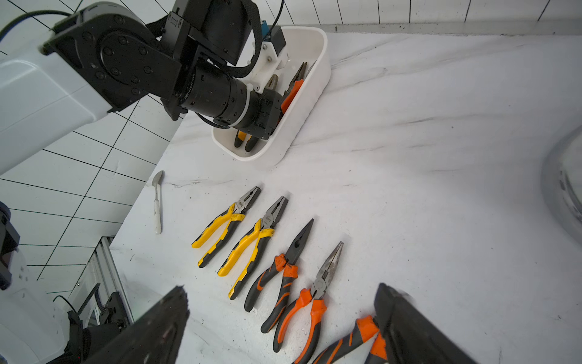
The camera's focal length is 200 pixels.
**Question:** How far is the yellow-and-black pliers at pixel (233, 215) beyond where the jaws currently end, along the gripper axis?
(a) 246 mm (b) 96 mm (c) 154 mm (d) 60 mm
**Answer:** a

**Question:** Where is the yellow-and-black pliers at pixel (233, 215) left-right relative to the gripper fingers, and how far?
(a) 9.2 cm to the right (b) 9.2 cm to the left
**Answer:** b

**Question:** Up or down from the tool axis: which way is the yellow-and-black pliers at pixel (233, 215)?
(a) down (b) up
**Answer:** a

